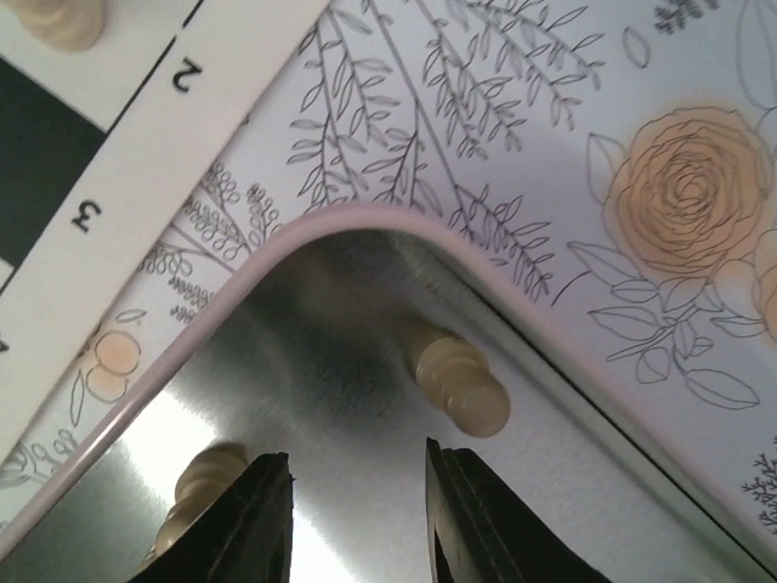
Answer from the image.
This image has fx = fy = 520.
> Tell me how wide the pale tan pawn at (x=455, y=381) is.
Around 1.5cm across.
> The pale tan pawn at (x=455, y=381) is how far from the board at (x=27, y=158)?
Around 10.5cm, point to point.
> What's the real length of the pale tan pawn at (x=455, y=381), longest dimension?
About 3.2cm, I think.
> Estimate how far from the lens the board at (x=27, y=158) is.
Around 11.2cm.
